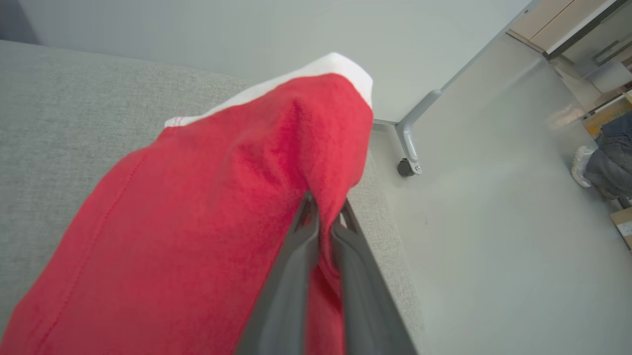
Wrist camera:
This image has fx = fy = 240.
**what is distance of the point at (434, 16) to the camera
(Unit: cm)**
50.9 centimetres.

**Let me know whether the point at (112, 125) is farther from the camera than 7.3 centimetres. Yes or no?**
Yes.

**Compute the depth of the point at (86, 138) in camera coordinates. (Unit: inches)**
6.7 inches.

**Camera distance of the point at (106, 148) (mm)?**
172 millimetres.

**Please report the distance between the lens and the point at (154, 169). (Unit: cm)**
14.9 centimetres.

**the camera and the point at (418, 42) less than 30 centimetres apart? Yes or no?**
No.

